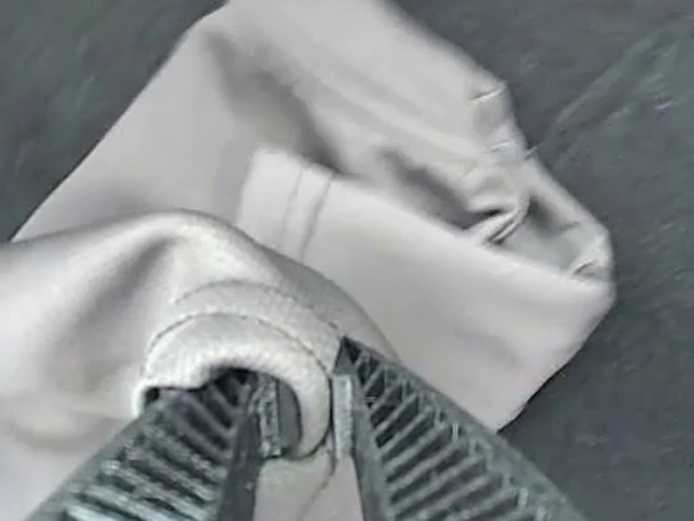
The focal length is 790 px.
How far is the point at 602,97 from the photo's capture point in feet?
0.64

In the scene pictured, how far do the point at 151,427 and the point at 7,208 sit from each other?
0.13 meters

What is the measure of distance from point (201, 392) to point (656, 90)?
0.14 m

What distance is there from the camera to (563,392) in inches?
7.99

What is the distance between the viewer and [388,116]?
17.7cm

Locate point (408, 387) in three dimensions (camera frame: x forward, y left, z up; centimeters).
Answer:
(11.4, -0.9, -1.8)

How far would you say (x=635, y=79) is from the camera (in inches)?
7.59

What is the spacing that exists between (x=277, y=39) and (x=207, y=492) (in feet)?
0.39

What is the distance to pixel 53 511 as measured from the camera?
89mm

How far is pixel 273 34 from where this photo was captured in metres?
0.18

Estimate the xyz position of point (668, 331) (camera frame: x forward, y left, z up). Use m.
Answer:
(0.199, -0.081, -0.018)

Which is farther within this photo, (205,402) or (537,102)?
(537,102)

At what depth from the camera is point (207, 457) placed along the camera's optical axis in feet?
0.33

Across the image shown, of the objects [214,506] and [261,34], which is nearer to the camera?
[214,506]

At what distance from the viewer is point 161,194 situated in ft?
0.62

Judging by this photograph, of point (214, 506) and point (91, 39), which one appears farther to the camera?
point (91, 39)

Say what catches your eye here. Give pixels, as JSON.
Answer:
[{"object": "grey shirt", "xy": [364, 200]}]

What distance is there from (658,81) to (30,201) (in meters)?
0.16
